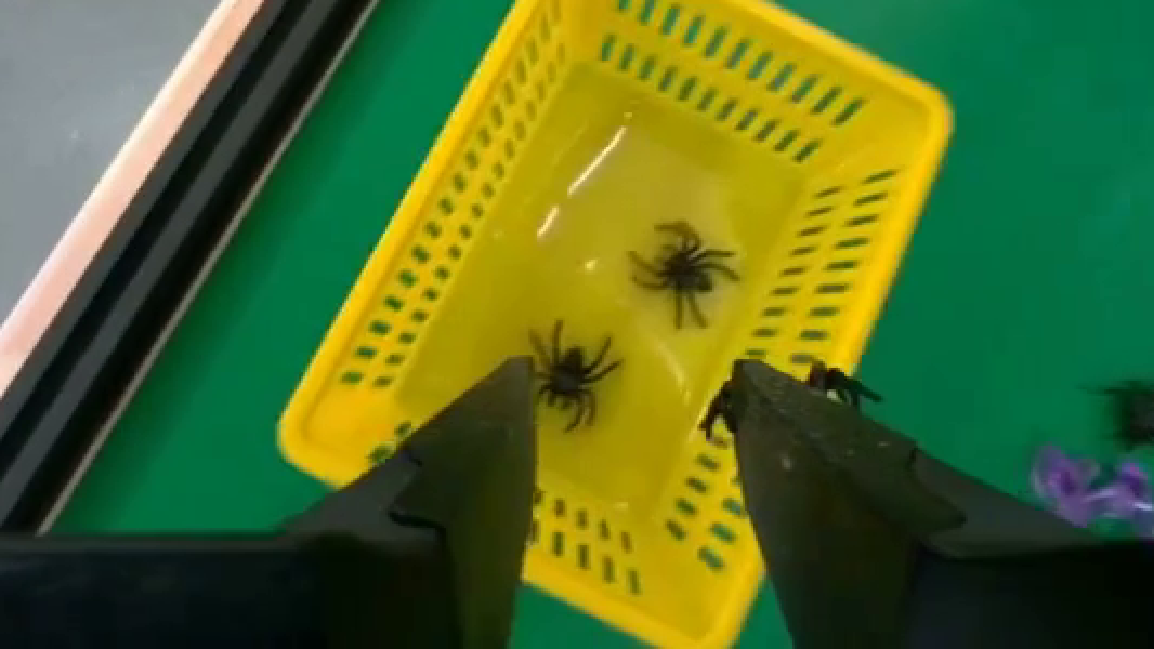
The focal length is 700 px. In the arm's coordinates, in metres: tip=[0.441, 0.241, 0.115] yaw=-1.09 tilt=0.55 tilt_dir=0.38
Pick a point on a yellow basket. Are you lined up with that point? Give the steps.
Yellow basket: at (665, 104)
Where the gripper would land: (585, 397)
Gap right in the picture ≈ 0.026 m
Gap up in the picture ≈ 0.093 m
Picture right, in the arm's axes = (cos(yaw), sin(yaw)) = (cos(-1.09), sin(-1.09)) = (0.462, -0.887)
Picture up, in the arm's axes = (-sin(yaw), cos(yaw)) = (0.887, 0.462)
Move = gap right × picture right + gap up × picture up = 0.026 × (0.462, -0.887) + 0.093 × (0.887, 0.462) = (0.095, 0.020) m
New position = tip + move = (0.441, 0.241) + (0.095, 0.020) = (0.536, 0.261) m
Distance to move = √(0.095² + 0.020²) = 0.097 m
Lined up (within 0.02 m)? 0.097 ≥ 0.02, so no
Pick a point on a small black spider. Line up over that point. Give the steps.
Small black spider: at (1142, 414)
Where the gripper would land: (585, 397)
Gap right in the picture ≈ 0.186 m
Gap up in the picture ≈ -0.006 m
Picture right, in the arm's axes = (cos(yaw), sin(yaw)) = (cos(-1.09), sin(-1.09)) = (0.462, -0.887)
Picture up, in the arm's axes = (-sin(yaw), cos(yaw)) = (0.887, 0.462)
Move = gap right × picture right + gap up × picture up = 0.186 × (0.462, -0.887) + (-0.006) × (0.887, 0.462) = (0.081, -0.168) m
New position = tip + move = (0.441, 0.241) + (0.081, -0.168) = (0.522, 0.073) m
Distance to move = √(0.081² + (-0.168)²) = 0.187 m
Lined up already (within 0.02 m)? 0.187 ≥ 0.02, so no
